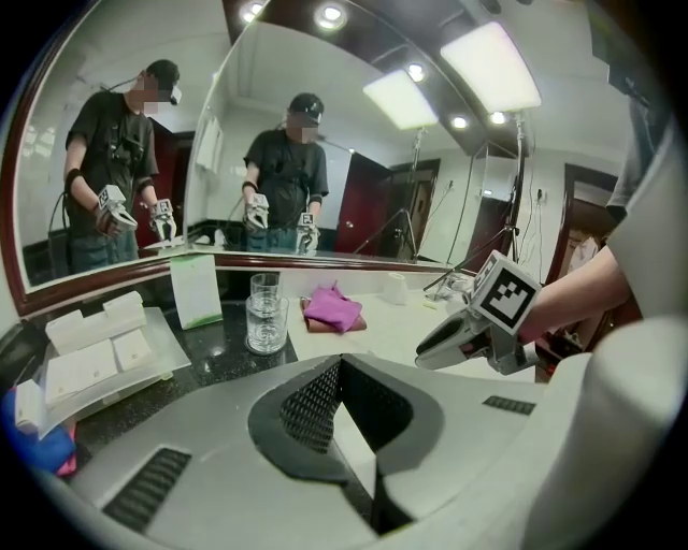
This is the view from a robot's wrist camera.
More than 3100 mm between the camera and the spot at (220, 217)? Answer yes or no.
no

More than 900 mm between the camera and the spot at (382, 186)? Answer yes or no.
yes

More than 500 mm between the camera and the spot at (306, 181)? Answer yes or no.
yes

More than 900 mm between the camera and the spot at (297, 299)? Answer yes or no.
no

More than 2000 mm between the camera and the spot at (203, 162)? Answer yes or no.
no

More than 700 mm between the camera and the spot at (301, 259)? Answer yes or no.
no

